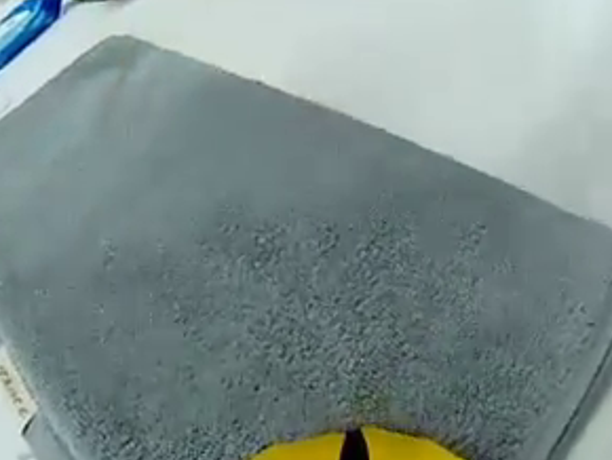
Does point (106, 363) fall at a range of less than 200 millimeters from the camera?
Yes.
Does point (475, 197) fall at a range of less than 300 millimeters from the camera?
Yes.
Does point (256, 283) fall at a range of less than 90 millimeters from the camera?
No.
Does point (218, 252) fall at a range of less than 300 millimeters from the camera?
Yes.
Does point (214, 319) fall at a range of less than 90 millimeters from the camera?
No.
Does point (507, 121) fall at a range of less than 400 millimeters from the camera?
Yes.
